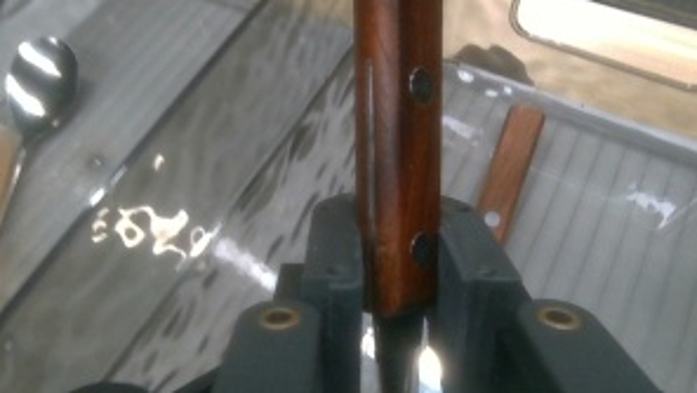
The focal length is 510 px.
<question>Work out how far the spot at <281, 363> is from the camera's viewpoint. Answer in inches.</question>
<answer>About 2.4 in.</answer>
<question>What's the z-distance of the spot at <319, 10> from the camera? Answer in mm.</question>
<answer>About 221 mm.</answer>
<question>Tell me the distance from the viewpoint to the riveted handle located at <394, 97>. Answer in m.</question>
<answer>About 0.081 m.</answer>
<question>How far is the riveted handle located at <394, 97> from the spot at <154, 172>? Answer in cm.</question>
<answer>About 10.6 cm.</answer>
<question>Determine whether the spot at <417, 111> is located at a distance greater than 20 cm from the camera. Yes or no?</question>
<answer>No.</answer>
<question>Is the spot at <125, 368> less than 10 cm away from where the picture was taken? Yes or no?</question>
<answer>No.</answer>
